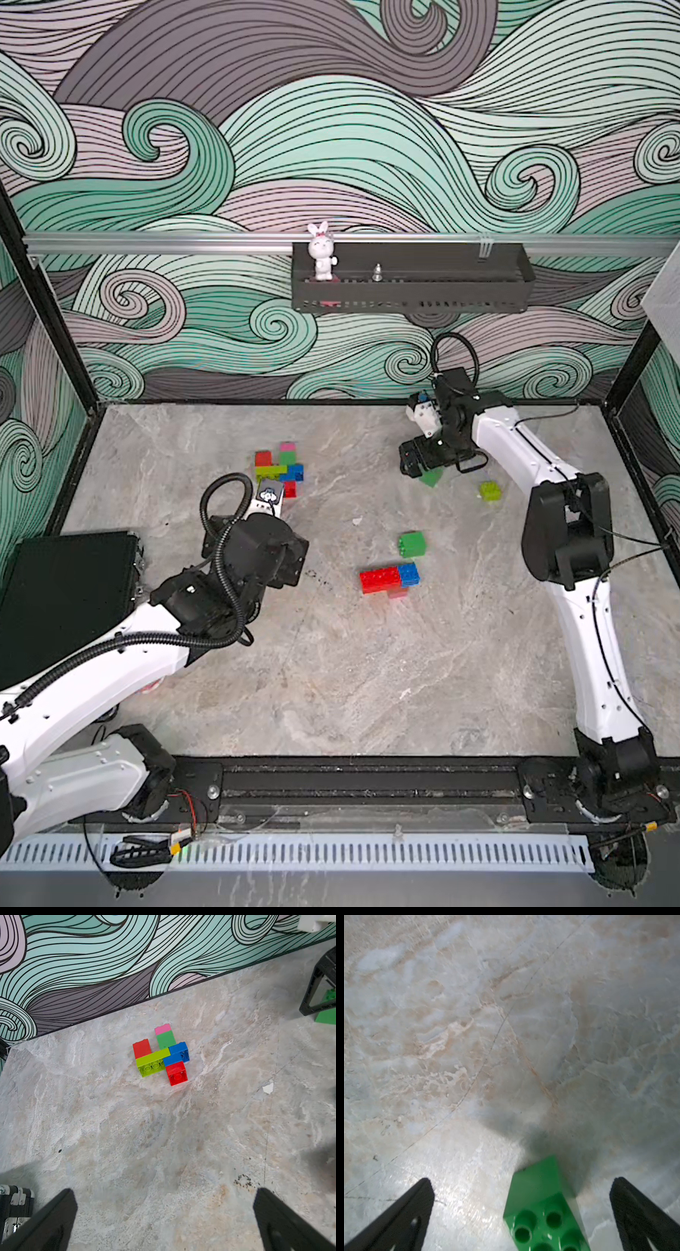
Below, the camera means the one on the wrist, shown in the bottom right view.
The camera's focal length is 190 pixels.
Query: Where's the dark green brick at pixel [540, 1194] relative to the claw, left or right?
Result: right
